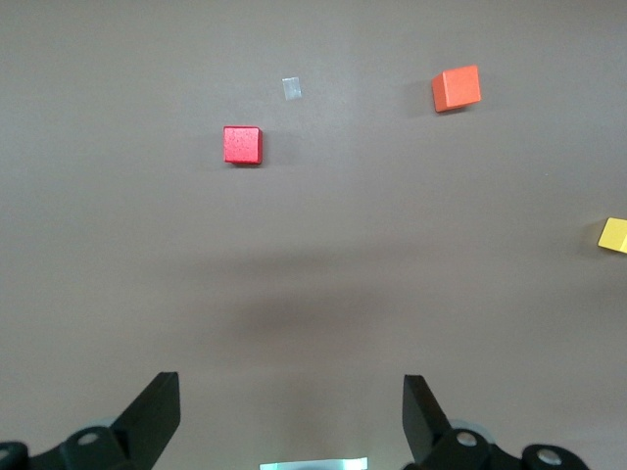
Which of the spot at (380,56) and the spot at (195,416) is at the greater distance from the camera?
the spot at (195,416)

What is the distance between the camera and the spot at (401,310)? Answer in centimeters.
approx. 63.7 cm

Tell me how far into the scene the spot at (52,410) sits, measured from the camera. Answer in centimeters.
approx. 64.2 cm

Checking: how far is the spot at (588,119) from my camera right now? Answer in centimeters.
approx. 59.2 cm

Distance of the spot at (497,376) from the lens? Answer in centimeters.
approx. 66.9 cm

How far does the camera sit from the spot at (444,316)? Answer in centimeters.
approx. 64.3 cm

